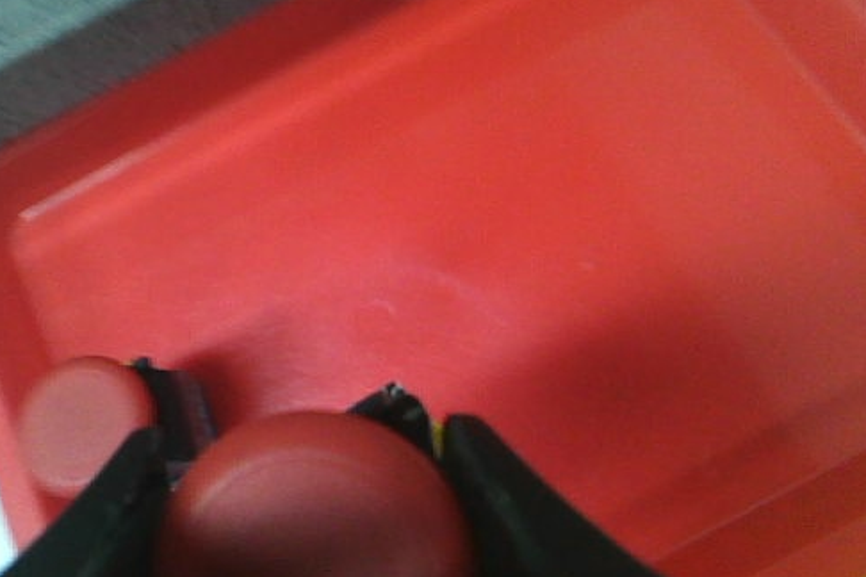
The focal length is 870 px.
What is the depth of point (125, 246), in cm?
34.0
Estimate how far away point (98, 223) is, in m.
0.34
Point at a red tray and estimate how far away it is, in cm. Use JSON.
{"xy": [499, 148], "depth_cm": 31.9}
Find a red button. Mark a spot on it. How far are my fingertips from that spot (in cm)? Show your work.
Where the fingertips would meet: pixel (315, 490), depth ~ 11.7 cm
Red button: pixel (316, 567), depth ~ 8.8 cm
Ahead = object depth - fingertip depth = 8.8 - 11.7 = -2.9 cm
Right of the fingertips ~ 0.0 cm
Down from the fingertips ~ 0.0 cm
Distance = sqrt(ahead**2 + right**2 + down**2) = sqrt((-2.9)**2 + 0.0**2 + 0.0**2) = 2.9 cm
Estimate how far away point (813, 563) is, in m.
0.24
